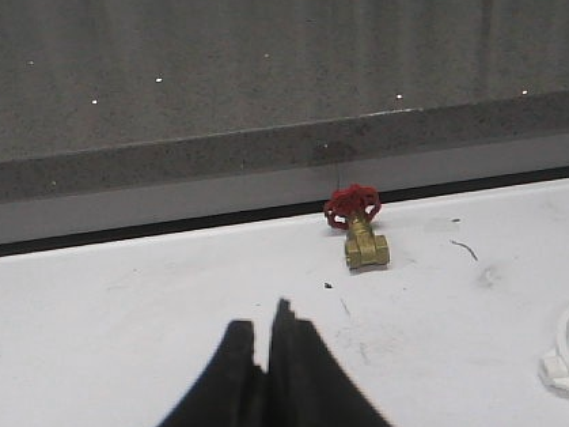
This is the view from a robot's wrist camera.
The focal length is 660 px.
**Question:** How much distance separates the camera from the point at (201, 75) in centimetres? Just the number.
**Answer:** 71.2

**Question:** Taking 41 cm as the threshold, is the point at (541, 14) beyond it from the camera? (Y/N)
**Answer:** Y

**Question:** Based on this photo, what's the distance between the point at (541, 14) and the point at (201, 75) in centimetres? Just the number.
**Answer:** 40.5

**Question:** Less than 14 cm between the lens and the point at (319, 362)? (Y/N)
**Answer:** Y

